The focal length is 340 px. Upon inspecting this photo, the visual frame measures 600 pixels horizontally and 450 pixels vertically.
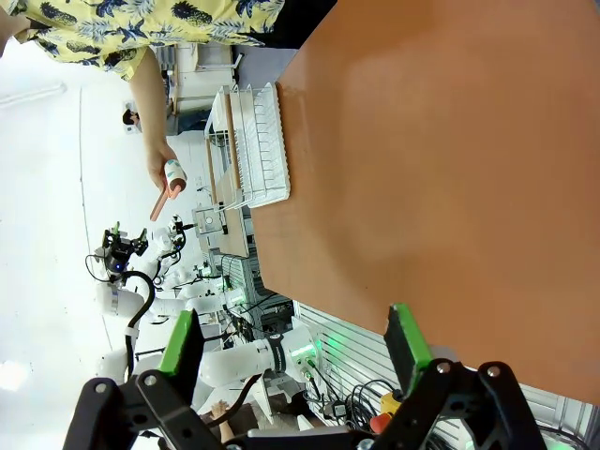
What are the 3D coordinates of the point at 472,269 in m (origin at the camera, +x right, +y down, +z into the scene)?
(0.204, 0.045, 0.368)

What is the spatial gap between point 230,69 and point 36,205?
2560mm

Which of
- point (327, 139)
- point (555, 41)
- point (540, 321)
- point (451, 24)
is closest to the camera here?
point (555, 41)

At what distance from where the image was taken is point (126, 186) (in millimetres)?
3282

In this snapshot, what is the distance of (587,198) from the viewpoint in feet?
0.720

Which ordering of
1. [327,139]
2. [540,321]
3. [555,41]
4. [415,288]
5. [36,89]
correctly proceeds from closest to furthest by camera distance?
[555,41], [540,321], [415,288], [327,139], [36,89]

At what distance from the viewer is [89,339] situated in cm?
300.7

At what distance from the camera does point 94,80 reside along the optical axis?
10.184ft

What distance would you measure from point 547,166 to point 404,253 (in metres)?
0.264

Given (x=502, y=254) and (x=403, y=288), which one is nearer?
(x=502, y=254)

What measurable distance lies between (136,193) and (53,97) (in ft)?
5.160

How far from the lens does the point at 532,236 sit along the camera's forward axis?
285 mm

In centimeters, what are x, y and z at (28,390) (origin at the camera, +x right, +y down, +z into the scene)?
(-306.2, 178.7, 261.2)

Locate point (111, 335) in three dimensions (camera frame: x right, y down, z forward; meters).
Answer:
(-2.019, 1.102, 3.113)

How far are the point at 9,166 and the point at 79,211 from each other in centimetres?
106.5

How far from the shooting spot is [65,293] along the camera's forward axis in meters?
2.932

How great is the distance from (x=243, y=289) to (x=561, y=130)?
2.000 metres

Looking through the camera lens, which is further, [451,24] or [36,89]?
[36,89]

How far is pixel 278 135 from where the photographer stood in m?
0.817

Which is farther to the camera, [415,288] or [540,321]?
[415,288]

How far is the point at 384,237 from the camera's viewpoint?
1.754 ft

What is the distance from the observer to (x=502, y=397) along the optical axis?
7.9 centimetres

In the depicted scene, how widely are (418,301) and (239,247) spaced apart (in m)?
1.695
